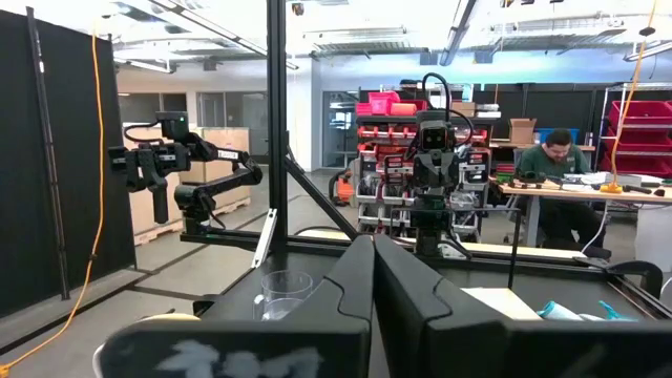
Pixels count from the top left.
- Along the viewing direction, how far away is pixel x=497, y=39? Reply in plain English.
- In camera coordinates, pixel x=497, y=39 has a depth of 450 cm.
- Along the viewing direction, how far away is the desk at x=576, y=192? Reply in plain English.
- In camera coordinates, the desk at x=576, y=192 has a depth of 213 cm.
- Along the viewing direction, how far away is pixel x=101, y=326? Reply in plain English.
- In camera coordinates, pixel x=101, y=326 has a depth of 187 cm.
